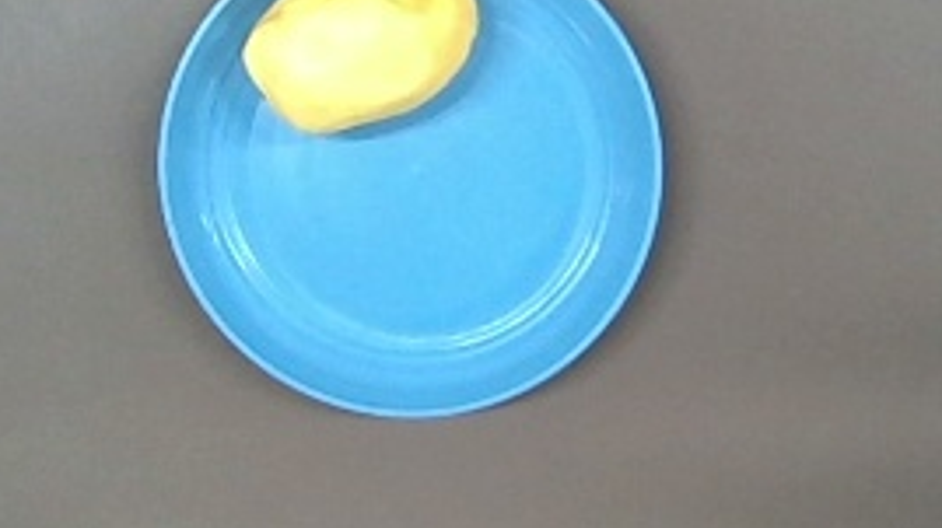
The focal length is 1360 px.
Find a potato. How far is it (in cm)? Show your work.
Position in the image: (365, 40)
Edge pixels: (253, 78), (475, 4)
Size in pixels = sqrt((475 - 253)^2 + (78 - 4)^2) = 234 px
Actual size ≈ 8.9 cm
Distance = focal length * actual size / size in pixels = 1360 * 8.9 / 234 = 51.7 cm
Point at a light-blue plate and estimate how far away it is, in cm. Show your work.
Position in the image: (418, 264)
Edge pixels: (159, 166), (660, 166)
Size in pixels = 660 - 159 = 501 px
Actual size ≈ 20.0 cm
Distance = focal length * actual size / size in pixels = 1360 * 20.0 / 501 = 54.3 cm
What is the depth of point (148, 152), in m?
0.561
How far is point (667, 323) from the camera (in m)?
0.562
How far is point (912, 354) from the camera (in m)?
0.560
